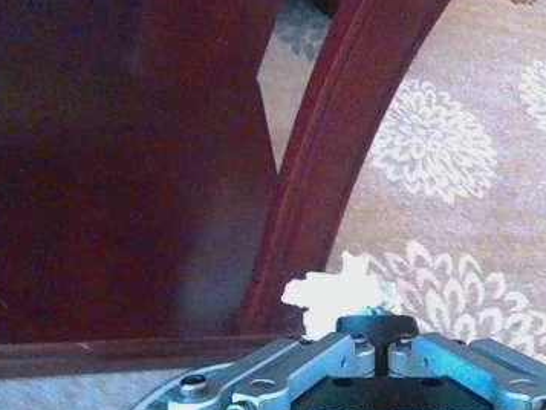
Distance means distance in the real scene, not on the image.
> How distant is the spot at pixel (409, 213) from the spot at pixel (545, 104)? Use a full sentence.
Going straight from the spot at pixel (545, 104) to the spot at pixel (409, 213) covers 59 cm.
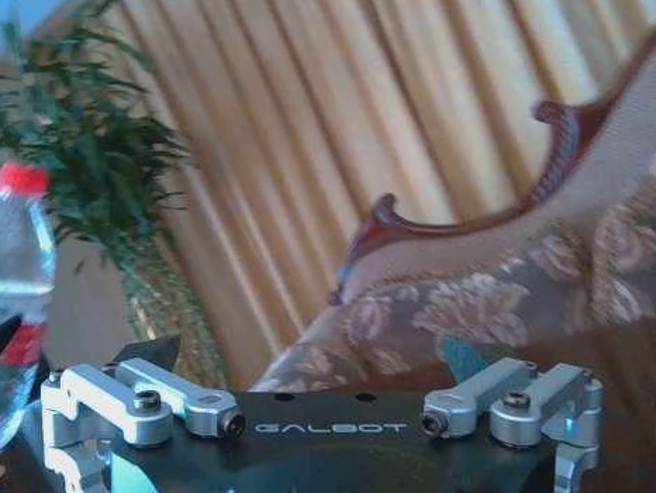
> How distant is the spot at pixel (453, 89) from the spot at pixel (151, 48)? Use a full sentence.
Going straight from the spot at pixel (151, 48) to the spot at pixel (453, 89) covers 148 cm.
